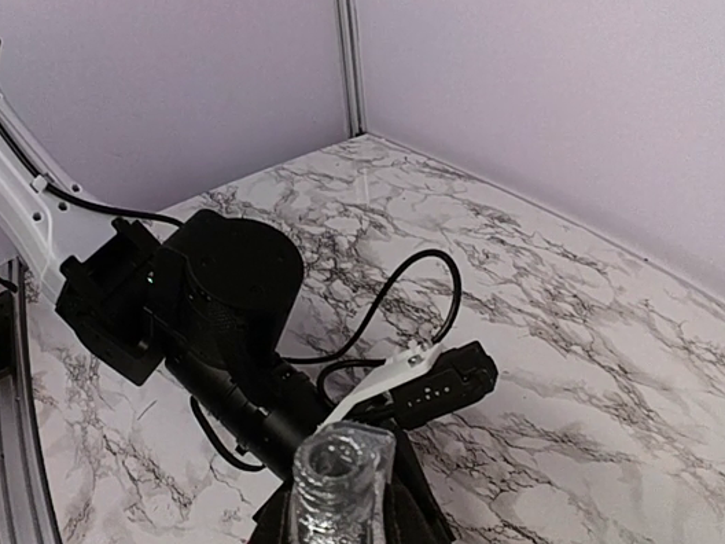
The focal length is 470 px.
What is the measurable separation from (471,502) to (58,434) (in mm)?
392

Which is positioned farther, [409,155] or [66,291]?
[409,155]

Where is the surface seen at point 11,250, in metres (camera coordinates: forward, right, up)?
(0.662, -0.604, 0.037)

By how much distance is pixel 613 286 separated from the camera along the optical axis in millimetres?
516

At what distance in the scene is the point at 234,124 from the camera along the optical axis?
0.840 metres

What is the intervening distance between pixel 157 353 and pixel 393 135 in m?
0.772

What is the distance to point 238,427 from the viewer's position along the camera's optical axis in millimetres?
256

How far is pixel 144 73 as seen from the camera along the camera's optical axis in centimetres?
69.0

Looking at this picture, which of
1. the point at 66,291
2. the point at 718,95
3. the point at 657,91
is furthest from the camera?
the point at 657,91

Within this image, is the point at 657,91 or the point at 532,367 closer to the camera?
the point at 532,367

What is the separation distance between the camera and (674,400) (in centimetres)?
37.6

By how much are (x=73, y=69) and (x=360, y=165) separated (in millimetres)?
521

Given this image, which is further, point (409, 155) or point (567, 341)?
point (409, 155)

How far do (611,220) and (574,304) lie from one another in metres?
0.190

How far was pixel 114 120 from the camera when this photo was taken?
69.2 cm

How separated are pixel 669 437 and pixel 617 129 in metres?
0.389

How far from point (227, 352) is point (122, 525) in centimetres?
22.7

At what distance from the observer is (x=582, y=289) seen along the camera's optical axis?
517 mm

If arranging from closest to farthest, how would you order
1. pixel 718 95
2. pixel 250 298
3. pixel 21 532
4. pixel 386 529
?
pixel 386 529 → pixel 250 298 → pixel 21 532 → pixel 718 95

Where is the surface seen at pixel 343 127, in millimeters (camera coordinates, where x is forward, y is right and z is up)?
(1009, -39, 318)

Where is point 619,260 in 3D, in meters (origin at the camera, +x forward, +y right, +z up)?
(0.556, 0.335, 0.015)

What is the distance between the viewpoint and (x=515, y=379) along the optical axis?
0.422 meters

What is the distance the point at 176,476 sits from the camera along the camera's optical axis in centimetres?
35.6
